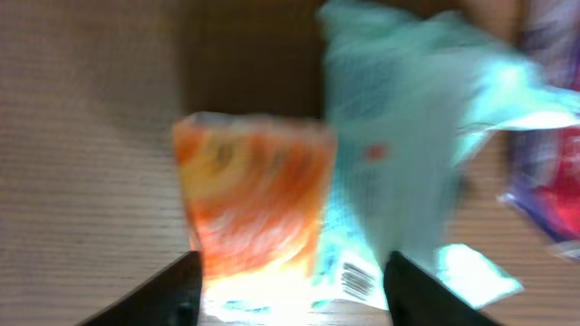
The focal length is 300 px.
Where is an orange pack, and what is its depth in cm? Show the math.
Position in the image: (256, 158)
Edge pixels: (184, 204), (322, 211)
Size in the image = √((322 - 184)² + (211 - 204)²) = 138 px
True size ≈ 4.3 cm
Distance = focal length × true size / size in the image = 300 × 4.3 / 138 = 9.3 cm
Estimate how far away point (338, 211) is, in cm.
10.0
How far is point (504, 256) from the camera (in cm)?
15.1
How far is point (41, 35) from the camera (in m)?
0.102
